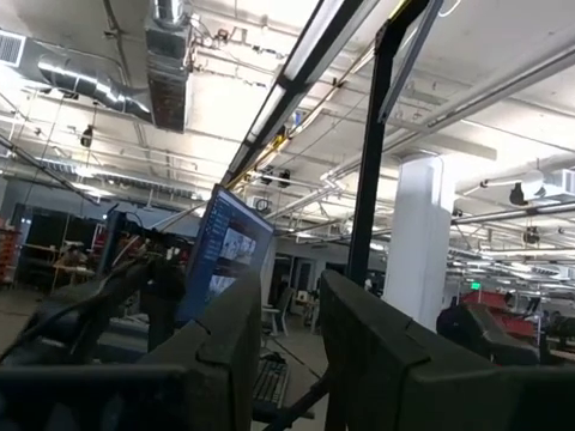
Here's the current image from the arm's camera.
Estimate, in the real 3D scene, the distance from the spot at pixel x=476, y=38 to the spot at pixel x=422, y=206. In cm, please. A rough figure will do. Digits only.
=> 177
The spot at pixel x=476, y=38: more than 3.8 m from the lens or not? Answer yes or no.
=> No.
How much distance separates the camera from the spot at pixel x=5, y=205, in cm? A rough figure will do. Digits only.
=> 521
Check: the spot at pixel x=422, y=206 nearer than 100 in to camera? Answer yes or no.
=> No.
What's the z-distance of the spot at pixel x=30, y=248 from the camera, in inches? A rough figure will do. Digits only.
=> 207
